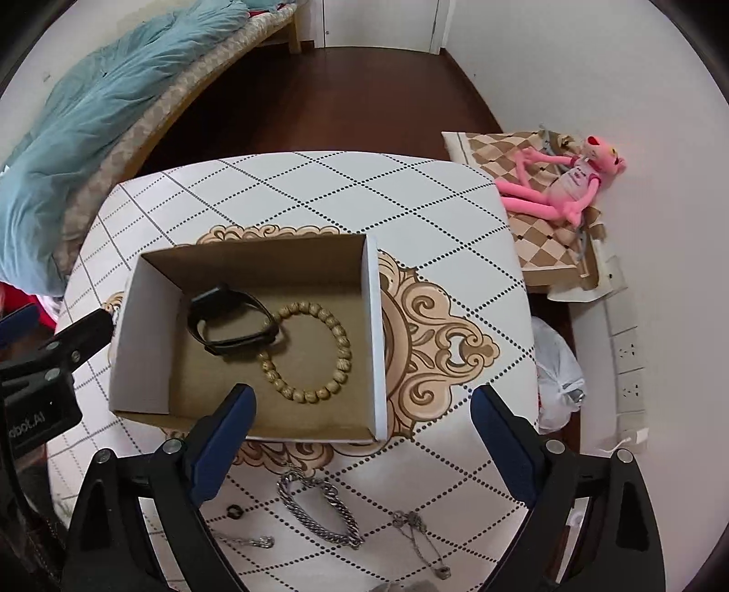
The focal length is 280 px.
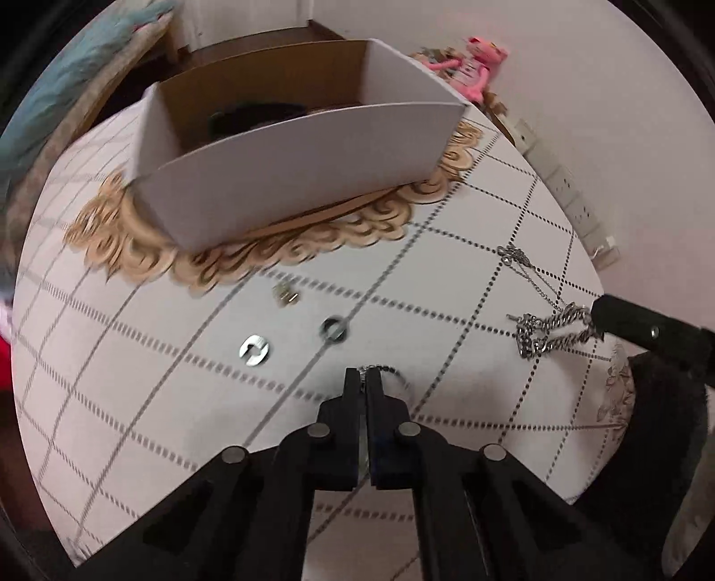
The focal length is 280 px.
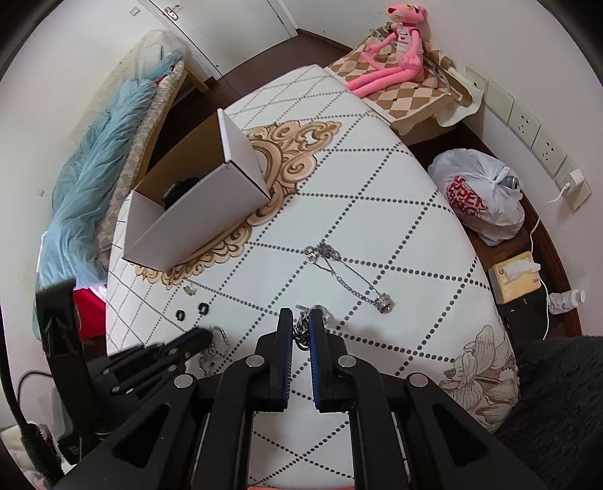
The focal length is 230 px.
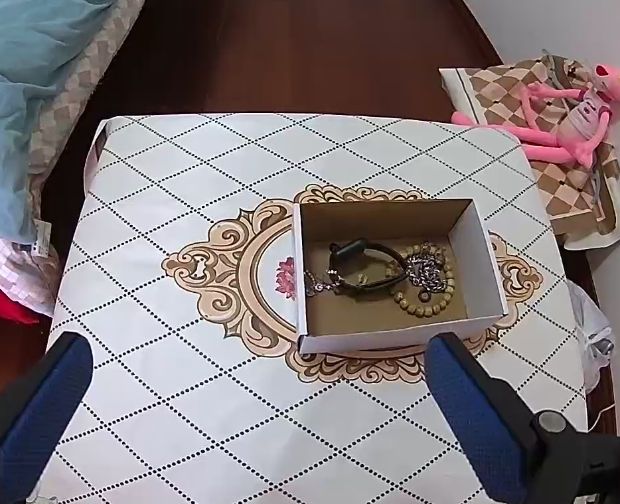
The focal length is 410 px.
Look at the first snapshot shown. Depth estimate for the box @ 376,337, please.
14.5 cm
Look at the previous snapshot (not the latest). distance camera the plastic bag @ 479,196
37.0 cm
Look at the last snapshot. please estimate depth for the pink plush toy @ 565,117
82.4 cm
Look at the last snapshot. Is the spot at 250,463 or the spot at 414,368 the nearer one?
The spot at 250,463
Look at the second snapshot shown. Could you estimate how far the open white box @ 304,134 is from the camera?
10.3 cm
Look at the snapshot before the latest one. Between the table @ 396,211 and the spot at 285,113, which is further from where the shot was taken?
The spot at 285,113
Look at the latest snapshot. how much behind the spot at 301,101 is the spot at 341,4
28.2 cm
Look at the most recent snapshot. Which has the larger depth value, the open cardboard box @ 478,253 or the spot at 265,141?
The spot at 265,141
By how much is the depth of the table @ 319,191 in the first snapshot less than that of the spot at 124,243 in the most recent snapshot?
13.7 cm
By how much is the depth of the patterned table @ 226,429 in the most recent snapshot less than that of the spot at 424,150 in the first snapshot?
60.8 cm
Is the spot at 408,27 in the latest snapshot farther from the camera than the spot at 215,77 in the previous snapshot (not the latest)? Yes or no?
No
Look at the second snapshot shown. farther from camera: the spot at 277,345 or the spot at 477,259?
The spot at 477,259
